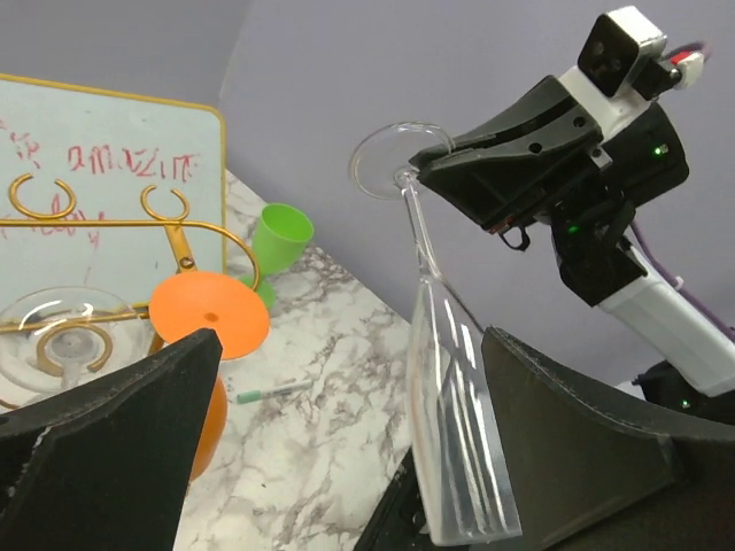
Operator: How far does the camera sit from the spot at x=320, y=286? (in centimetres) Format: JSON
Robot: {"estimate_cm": 87.1}
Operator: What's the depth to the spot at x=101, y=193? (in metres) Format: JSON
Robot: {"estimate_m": 0.564}
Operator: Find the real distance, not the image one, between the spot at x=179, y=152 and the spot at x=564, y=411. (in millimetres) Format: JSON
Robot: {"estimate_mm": 645}
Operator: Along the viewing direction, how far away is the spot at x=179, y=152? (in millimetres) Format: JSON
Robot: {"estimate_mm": 619}
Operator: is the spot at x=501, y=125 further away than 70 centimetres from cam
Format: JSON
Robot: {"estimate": false}
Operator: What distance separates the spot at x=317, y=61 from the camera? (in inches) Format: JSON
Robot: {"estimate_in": 32.4}
